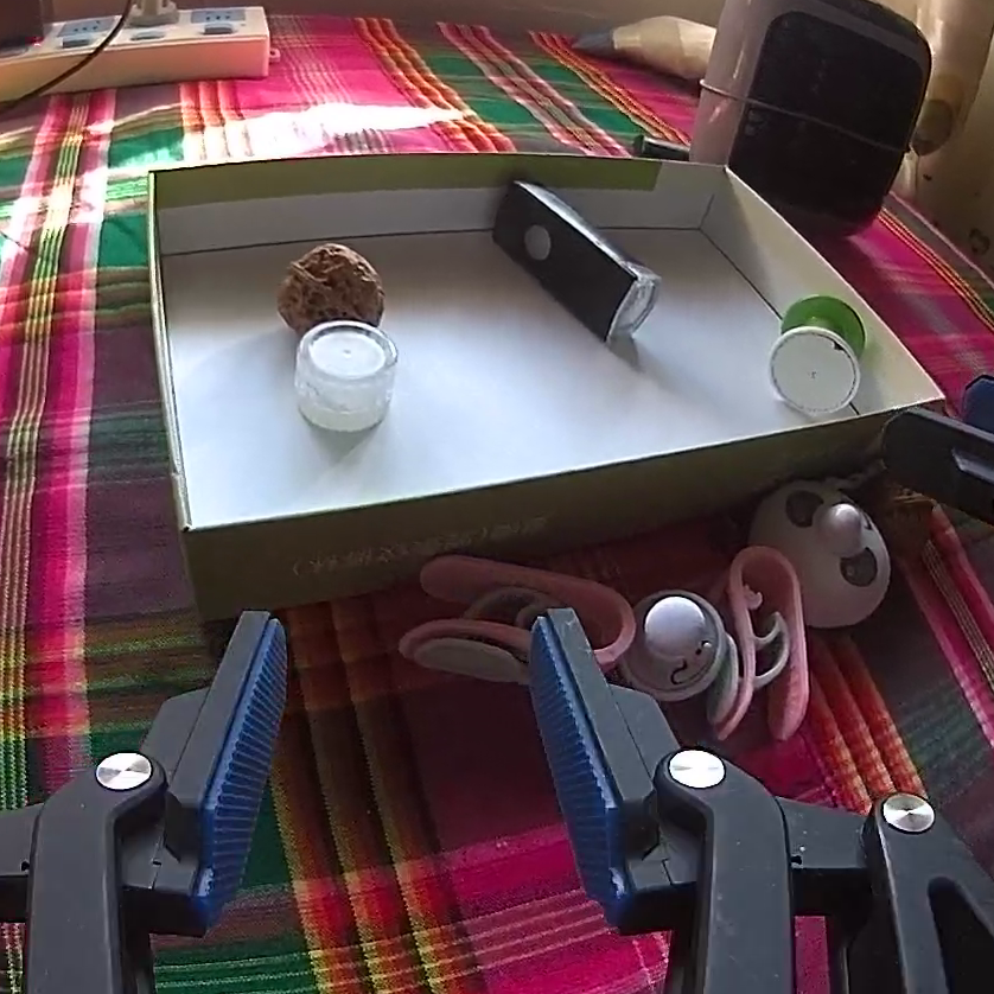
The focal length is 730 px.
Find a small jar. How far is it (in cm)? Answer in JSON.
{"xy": [348, 363], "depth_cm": 19.2}
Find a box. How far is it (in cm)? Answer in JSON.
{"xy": [526, 433], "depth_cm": 20.8}
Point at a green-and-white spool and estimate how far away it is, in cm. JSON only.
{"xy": [822, 337], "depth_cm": 21.2}
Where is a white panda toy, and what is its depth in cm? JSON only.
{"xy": [829, 540], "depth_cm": 17.0}
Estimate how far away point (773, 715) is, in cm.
14.9
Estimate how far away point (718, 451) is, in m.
0.17
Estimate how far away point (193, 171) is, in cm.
22.3
